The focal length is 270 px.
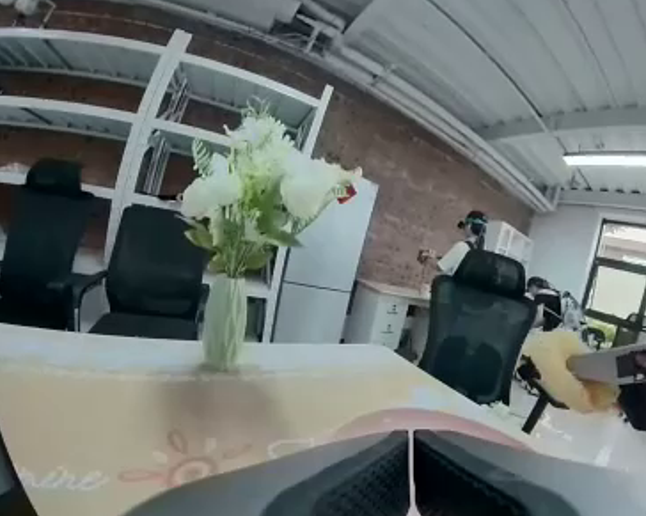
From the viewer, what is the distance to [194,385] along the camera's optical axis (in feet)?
0.999

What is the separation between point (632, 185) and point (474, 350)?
12.200 ft

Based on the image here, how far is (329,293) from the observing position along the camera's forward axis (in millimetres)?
1962

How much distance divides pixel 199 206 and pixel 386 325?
216.4cm

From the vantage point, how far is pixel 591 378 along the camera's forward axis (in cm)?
14.4

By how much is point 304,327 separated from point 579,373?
184.7 cm

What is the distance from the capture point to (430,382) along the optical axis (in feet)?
1.387

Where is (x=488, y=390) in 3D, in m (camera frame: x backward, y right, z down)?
(-0.919, 0.702, 0.582)

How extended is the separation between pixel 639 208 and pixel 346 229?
395.6 centimetres

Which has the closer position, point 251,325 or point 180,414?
point 180,414

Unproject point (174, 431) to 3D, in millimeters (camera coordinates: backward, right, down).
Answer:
(-222, -150, 154)

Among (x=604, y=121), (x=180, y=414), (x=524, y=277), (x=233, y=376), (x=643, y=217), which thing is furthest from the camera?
(x=643, y=217)

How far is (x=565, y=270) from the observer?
9.480 ft

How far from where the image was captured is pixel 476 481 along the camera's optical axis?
0.050 metres

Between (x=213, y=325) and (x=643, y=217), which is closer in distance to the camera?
(x=213, y=325)

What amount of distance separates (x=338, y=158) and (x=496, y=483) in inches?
103.71

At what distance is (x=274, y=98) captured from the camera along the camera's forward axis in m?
1.784

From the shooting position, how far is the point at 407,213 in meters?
2.796

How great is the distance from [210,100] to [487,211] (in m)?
3.347

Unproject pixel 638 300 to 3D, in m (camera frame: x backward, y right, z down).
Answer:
(-1.938, 4.070, 0.398)

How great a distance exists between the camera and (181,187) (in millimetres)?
2063

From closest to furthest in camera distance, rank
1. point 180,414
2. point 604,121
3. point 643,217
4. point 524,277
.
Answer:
point 180,414 < point 524,277 < point 604,121 < point 643,217

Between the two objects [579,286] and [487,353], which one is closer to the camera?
[487,353]
